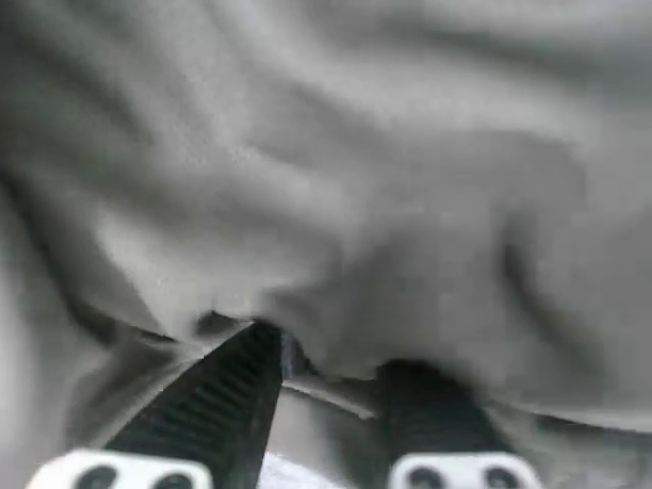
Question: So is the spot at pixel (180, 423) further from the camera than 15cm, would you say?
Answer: no

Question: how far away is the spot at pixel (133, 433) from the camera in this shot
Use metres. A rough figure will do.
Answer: 0.08

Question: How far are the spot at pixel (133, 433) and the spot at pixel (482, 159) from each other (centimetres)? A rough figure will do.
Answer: 8

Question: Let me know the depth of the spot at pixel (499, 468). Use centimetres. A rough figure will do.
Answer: 7

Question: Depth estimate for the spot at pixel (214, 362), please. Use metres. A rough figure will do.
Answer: 0.10

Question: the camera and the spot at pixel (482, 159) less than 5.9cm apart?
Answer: no

